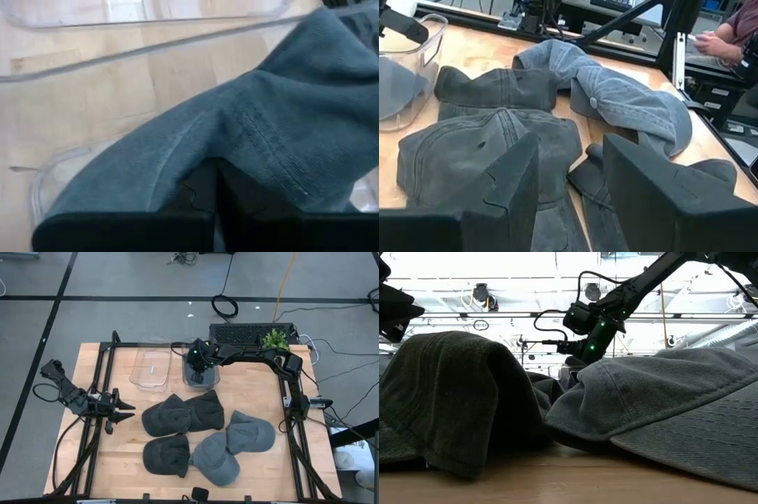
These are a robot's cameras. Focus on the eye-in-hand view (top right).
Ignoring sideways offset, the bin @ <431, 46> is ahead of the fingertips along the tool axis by 28.9 centimetres.
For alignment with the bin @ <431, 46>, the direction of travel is left.
